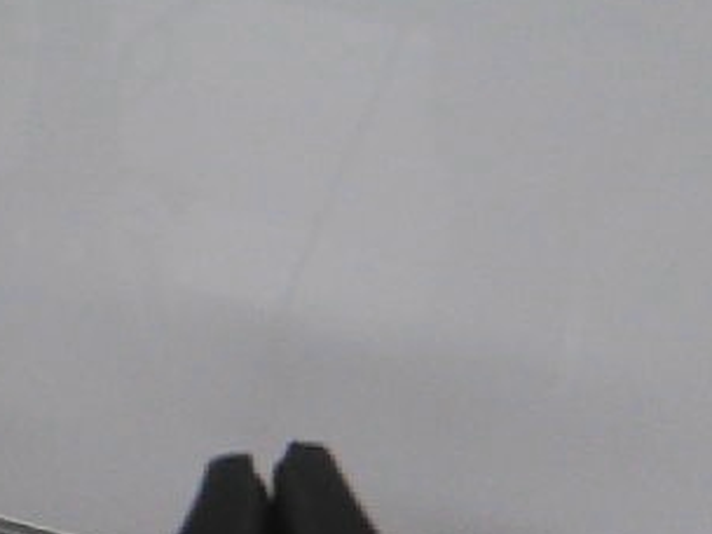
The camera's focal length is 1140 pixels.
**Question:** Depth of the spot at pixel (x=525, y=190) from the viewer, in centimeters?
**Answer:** 28.5 cm

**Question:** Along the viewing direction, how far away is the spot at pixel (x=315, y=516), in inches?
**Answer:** 3.8 in

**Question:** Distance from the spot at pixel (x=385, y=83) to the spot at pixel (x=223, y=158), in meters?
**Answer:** 0.047 m

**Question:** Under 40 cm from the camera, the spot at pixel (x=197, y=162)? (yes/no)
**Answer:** Yes

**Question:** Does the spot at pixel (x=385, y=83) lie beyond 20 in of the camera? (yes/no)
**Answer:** No

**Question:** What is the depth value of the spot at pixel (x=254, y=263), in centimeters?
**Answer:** 30.6 cm

